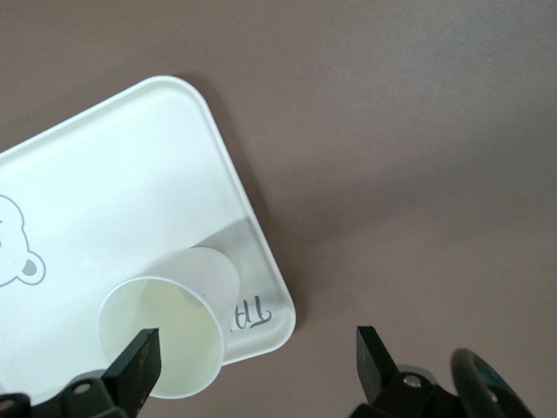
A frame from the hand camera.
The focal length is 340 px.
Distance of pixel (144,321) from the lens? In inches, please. 8.4 in
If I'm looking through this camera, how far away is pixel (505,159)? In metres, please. 0.225 m
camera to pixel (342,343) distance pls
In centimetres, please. 26.7 cm
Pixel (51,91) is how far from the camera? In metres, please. 0.251 m
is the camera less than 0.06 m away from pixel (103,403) no
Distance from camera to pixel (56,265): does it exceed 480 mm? no
